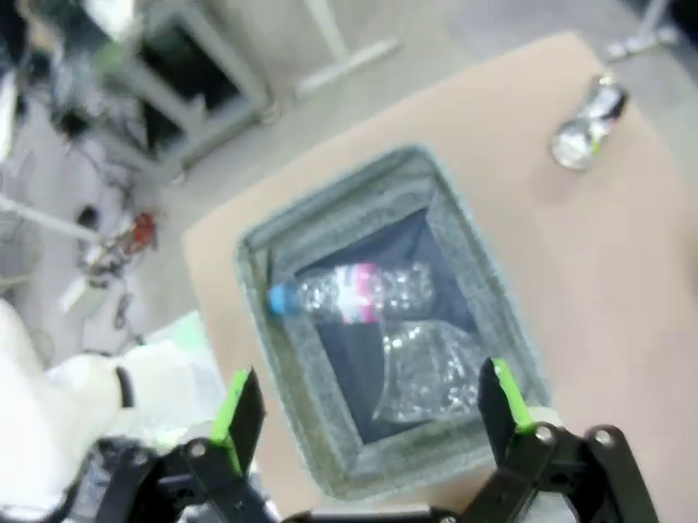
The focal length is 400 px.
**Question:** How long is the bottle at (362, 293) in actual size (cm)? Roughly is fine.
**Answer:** 17 centimeters

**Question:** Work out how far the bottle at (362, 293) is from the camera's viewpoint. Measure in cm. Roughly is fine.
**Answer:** 37 centimeters

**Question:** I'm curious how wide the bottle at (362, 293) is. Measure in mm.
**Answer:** 55 millimeters

